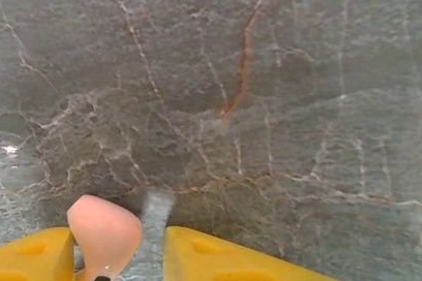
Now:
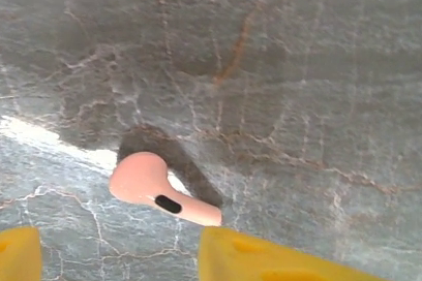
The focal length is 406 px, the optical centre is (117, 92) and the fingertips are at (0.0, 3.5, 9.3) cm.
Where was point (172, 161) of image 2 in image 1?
[192, 218]
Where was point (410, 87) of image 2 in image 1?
out of view
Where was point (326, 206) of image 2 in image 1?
[410, 248]
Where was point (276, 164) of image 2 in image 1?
[328, 205]
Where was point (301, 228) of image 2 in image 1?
[380, 279]
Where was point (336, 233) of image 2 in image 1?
out of view
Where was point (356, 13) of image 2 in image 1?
out of view
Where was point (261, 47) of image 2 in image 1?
[274, 62]
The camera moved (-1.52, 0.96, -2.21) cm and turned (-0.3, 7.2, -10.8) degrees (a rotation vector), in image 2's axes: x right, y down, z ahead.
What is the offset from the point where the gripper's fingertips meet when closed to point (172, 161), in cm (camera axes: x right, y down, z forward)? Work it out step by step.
Same point in image 1: (192, 218)
Lens distortion: small
Without the rotation = (192, 218) rotated by (0.3, -7.2, 10.8) degrees = (116, 221)
Parallax in y = 221 - 161 = 60 px
Pixels from centre = 221 - 92 = 129 px
Depth = (focal length * move down - pixels from centre * move ahead) / parallax = (406 * 0.96 - 129 * (-2.21)) / 60 = (389.76 - (-285.09)) / 60 = 674.85 / 60 = 11.2 cm
Right of the camera = (x - centre x) * depth / focal length = (172 - 117) * 11.2 / 406 = 1.5 cm
Down from the camera = (y - centre y) * depth / focal length = (161 - 92) * 11.2 / 406 = 1.9 cm
From the fingertips = (right, down, depth) - fingertips = (1.5, 1.9, 11.2) - (0.0, 3.5, 9.3) = (1.5, -1.6, 1.9) cm
Is that point where the fingertips would close? no
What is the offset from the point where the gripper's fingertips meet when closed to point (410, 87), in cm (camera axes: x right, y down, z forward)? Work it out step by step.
Same point in image 1: out of view, so can't triangulate
Depth ~ 9.5 cm
Right of the camera = (x - centre x) * depth / focal length = (410 - 117) * 9.5 / 406 = 6.9 cm
Down from the camera = (y - centre y) * depth / focal length = (87 - 92) * 9.5 / 406 = -0.1 cm
From the fingertips = (right, down, depth) - fingertips = (6.9, -0.1, 9.5) - (0.0, 3.5, 9.3) = (6.9, -3.6, 0.2) cm
Is that point where the fingertips would close? no
